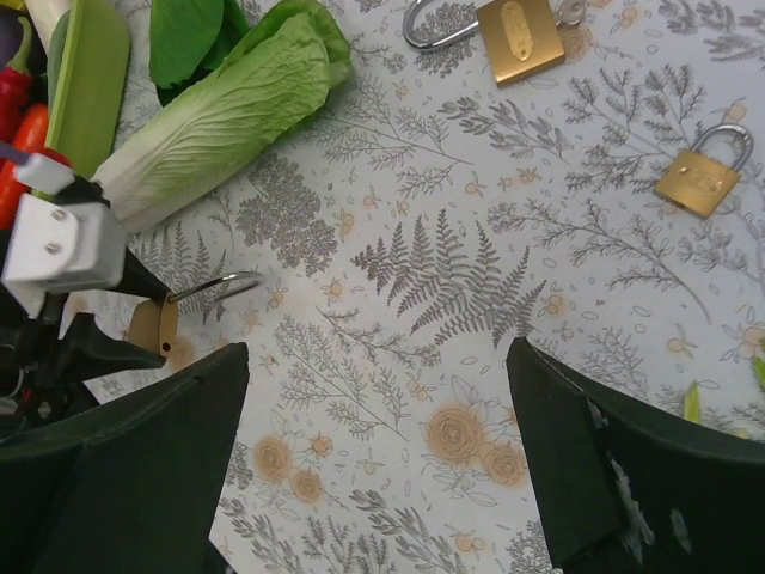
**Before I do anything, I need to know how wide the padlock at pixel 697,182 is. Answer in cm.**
The real-world width of the padlock at pixel 697,182 is close to 3.5 cm.

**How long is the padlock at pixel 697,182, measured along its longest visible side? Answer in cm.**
From one end to the other, the padlock at pixel 697,182 is roughly 6.0 cm.

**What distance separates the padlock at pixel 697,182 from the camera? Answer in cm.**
Seen from the camera, the padlock at pixel 697,182 lies at a depth of 28.9 cm.

